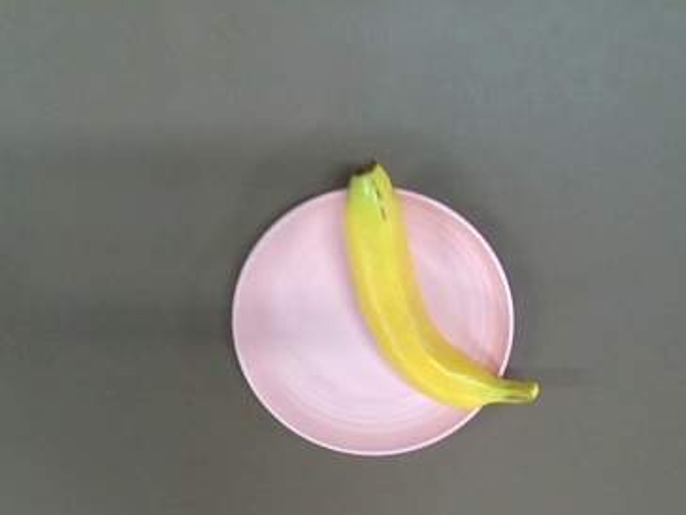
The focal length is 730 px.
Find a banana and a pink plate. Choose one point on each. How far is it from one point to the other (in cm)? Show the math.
Banana: pixel (406, 334), depth: about 49.8 cm
Pink plate: pixel (313, 365), depth: about 54.0 cm
Gap in the image plane: about 6.9 cm
Depth gap = 54.0 - 49.8 = 4.2 cm
Total distance = sqrt(gap in the image plane^2 + depth gap^2) = sqrt(6.9^2 + 4.2^2) = 8.1 cm
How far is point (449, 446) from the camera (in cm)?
56.7
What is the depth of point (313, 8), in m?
0.464
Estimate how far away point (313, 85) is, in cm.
48.0
